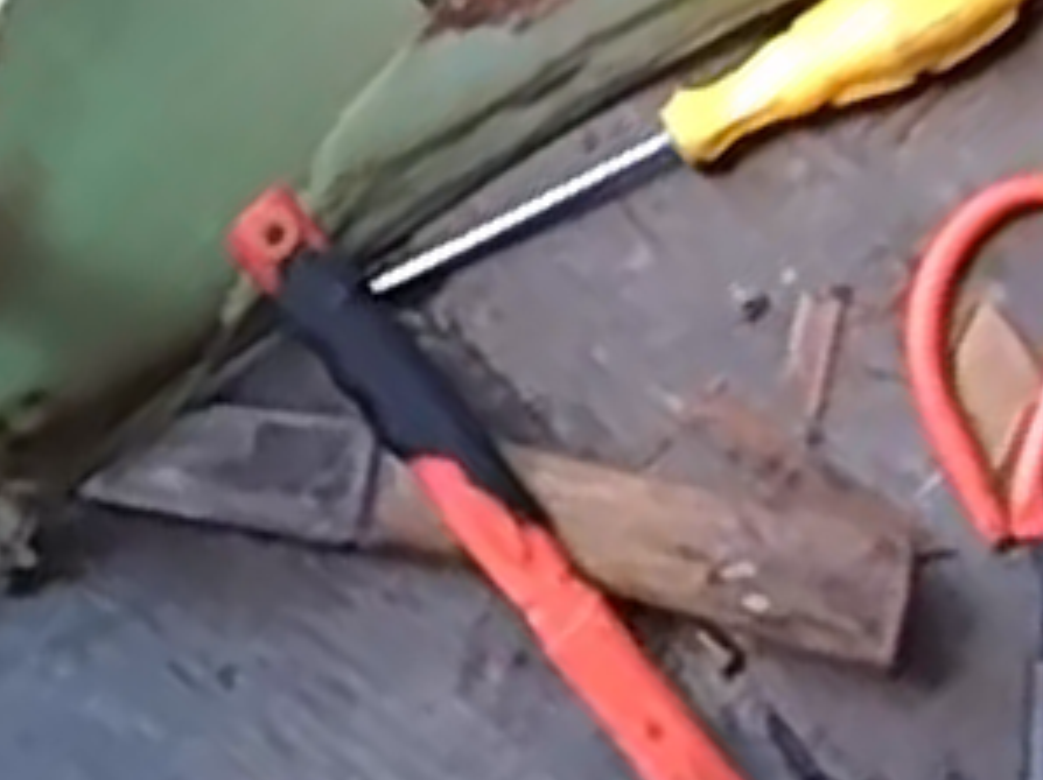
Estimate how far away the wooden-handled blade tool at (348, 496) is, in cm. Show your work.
Opposite edges: (168, 428), (914, 590)
Physical span across the view ≈ 20.3 cm
Apparent span = √((914 - 168)² + (590 - 428)²) = 763 px
Focal length ≈ 2460 px
Depth = focal length × physical span / apparent span = 2460 × 20.3 / 763 = 65.4 cm
